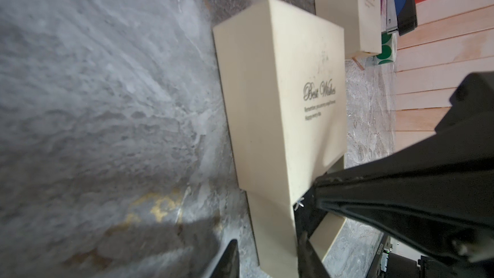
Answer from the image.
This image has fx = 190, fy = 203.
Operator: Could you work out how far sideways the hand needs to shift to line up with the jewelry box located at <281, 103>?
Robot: 0.5 cm right to line up with the jewelry box located at <281, 103>.
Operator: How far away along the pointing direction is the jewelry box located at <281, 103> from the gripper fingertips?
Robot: 1.1 cm along the approach axis.
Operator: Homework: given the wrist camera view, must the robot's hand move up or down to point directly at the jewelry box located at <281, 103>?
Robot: In the picture, up.
